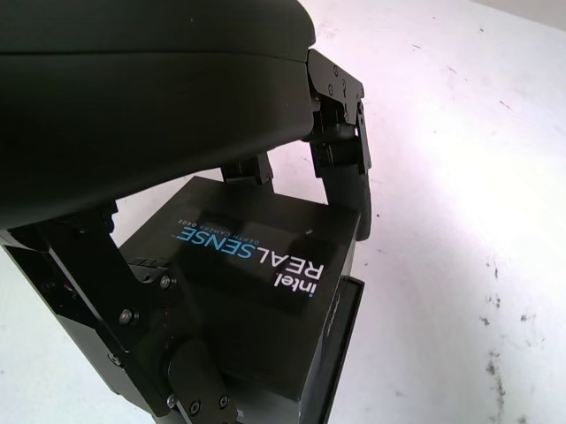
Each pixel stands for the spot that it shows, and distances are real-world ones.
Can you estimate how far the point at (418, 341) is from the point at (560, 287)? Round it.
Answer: About 12cm
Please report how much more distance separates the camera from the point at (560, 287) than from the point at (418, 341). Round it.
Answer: About 3cm
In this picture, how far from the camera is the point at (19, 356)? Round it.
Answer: About 17cm
